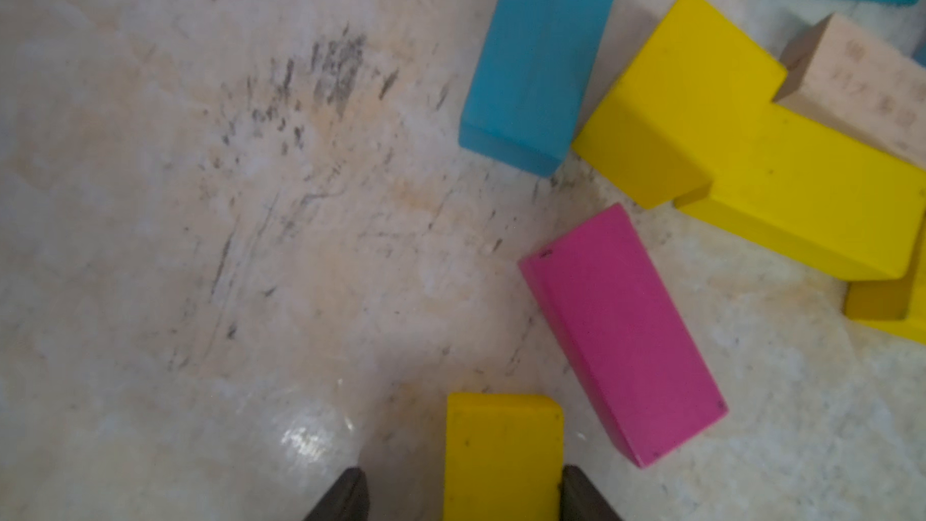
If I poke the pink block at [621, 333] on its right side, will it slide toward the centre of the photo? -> yes
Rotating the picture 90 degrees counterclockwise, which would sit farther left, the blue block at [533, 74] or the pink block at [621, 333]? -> the blue block
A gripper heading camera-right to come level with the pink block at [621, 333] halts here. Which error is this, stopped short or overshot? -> stopped short
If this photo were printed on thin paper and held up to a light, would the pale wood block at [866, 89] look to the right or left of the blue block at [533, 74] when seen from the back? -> left
